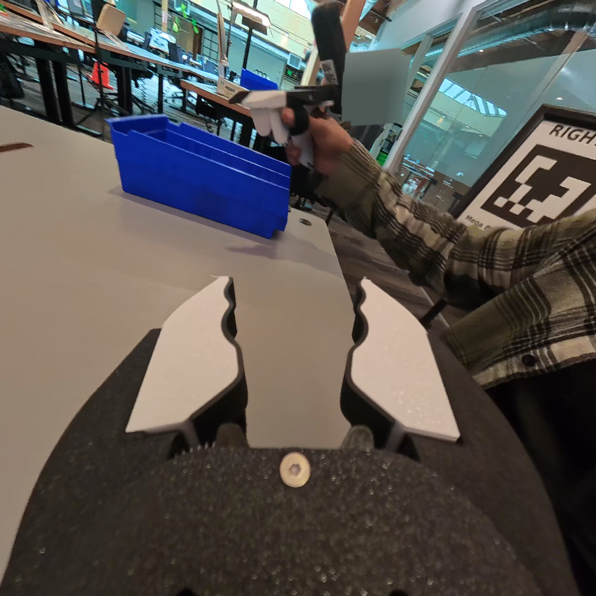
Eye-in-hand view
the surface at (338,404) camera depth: 0.254 m
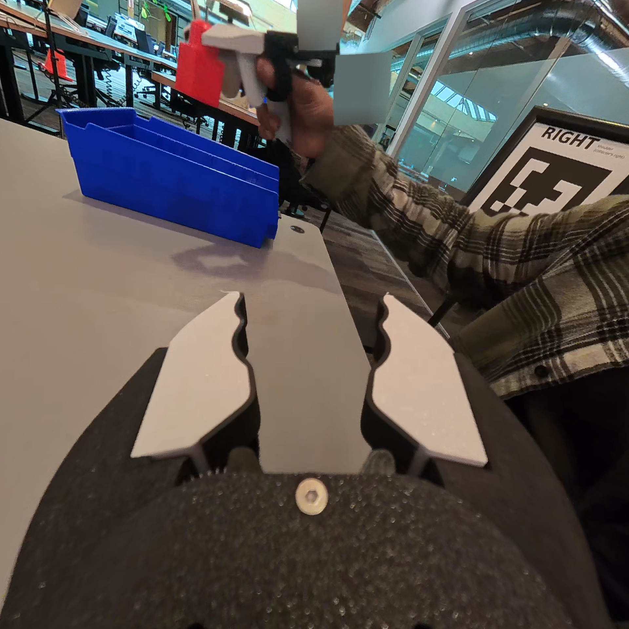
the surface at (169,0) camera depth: 4.707 m
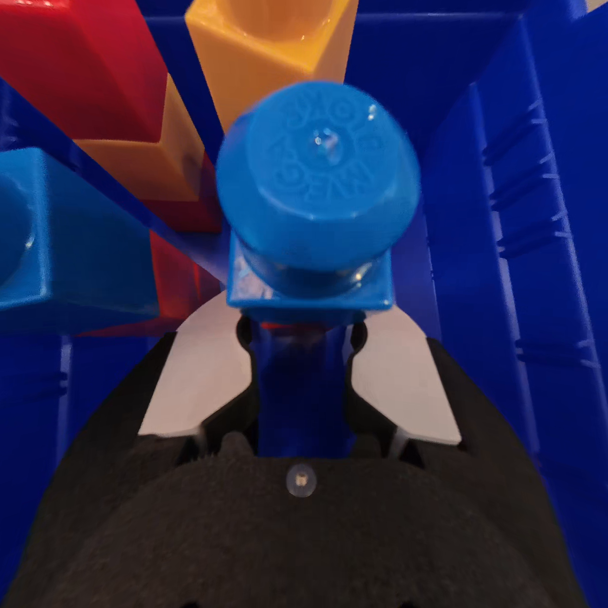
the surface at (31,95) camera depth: 0.074 m
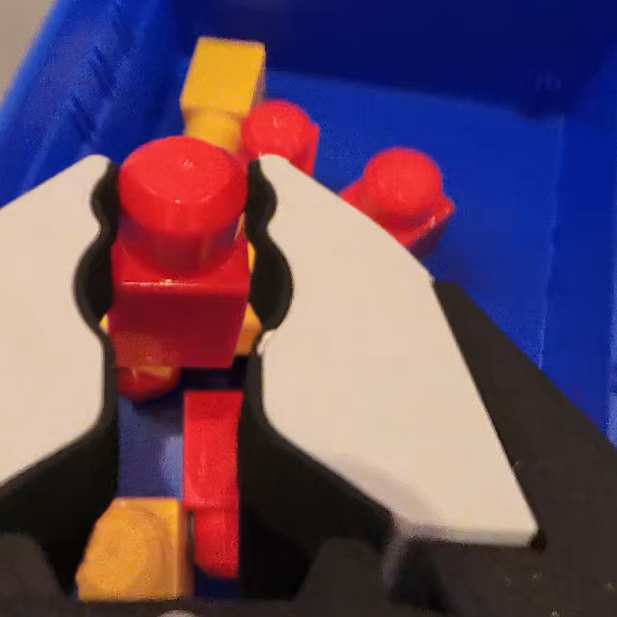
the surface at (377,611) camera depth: 0.059 m
